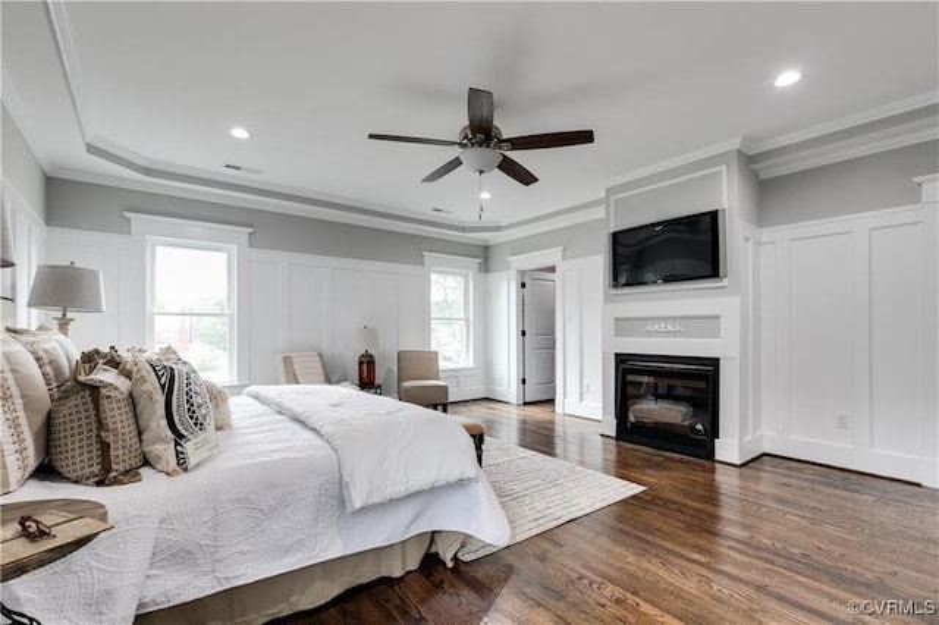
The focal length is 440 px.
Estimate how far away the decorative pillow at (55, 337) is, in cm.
201.0
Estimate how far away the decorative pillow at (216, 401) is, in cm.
227.3
